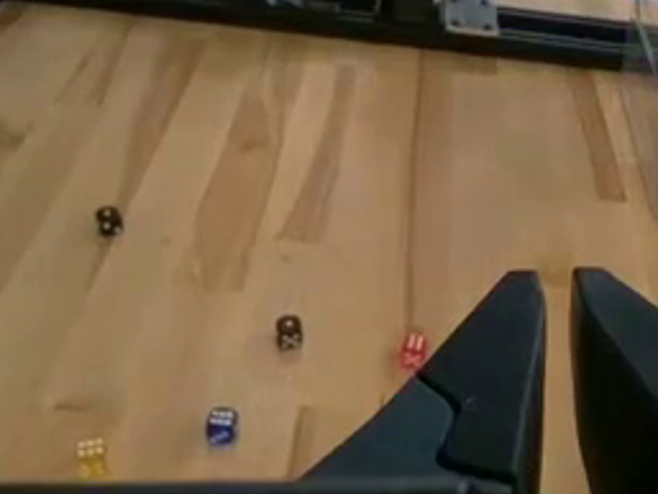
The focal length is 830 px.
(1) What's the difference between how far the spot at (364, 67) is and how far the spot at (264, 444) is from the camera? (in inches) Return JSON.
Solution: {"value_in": 11.2}
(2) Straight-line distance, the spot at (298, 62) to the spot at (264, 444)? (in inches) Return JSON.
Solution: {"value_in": 15.3}
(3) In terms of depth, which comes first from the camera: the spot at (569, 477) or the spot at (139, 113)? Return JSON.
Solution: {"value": "spot at (569, 477)"}
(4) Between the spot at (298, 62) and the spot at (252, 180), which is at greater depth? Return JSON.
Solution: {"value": "spot at (298, 62)"}
